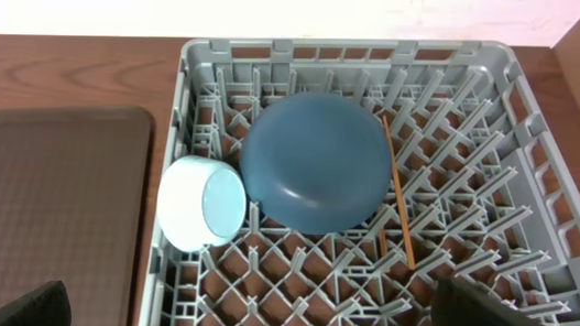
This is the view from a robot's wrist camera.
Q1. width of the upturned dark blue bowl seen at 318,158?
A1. Approximately 0.186 metres

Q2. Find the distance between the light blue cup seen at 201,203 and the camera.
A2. Approximately 0.393 metres

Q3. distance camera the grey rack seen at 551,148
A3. Approximately 0.441 metres

